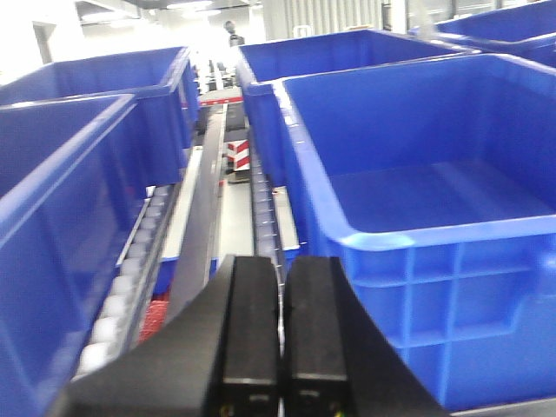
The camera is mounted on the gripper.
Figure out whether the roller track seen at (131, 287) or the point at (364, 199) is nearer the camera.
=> Closer: the roller track seen at (131, 287)
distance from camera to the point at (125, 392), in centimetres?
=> 6.2 cm or so.
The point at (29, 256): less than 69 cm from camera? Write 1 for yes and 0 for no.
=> 1
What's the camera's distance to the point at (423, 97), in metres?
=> I'd say 0.625 m.
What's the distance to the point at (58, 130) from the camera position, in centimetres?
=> 58.8 cm from the camera.
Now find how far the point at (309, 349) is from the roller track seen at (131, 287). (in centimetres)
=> approx 45.2 cm
